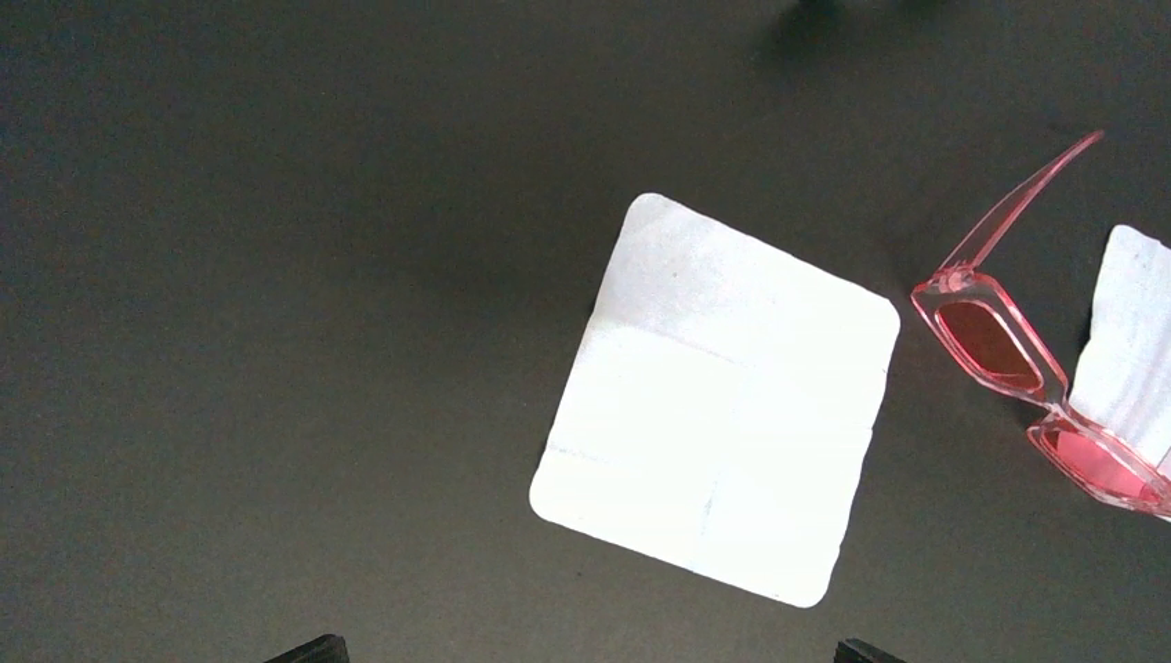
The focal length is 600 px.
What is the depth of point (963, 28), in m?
0.30
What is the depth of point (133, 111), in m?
0.21
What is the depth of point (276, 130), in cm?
22.1
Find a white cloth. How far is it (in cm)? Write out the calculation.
Position in the image: (700, 468)
Endpoints: (670, 563), (778, 251)
Span in the image = sqrt((778 - 670)**2 + (563 - 251)**2) = 330 px
Real span ~ 13.8 cm
Depth = focal length * real span / span in the image = 600 * 13.8 / 330 = 25.1 cm
